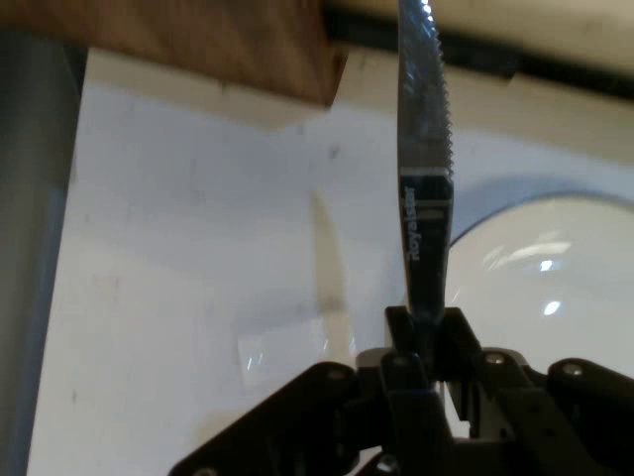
**Find out if the spot at pixel (x=202, y=223) is farther than 180 millimeters from the camera**
Yep

**Compute the norm of the vector from the spot at pixel (x=151, y=338) to the spot at pixel (x=82, y=240).**
Around 84 millimeters

**Where along the depth axis is the spot at pixel (x=82, y=240), counting from the camera?**
Around 412 millimeters

**which is deeper the spot at pixel (x=578, y=262) or the spot at pixel (x=114, y=48)**
The spot at pixel (x=114, y=48)

**How far is the spot at pixel (x=307, y=54) from where the picture was taken?**
Around 330 millimeters

**does the spot at pixel (x=429, y=273) sit further than 80 millimeters away from the lens**
Yep

**How far is the spot at pixel (x=151, y=338) from where the picture was taken?**
Around 394 millimeters

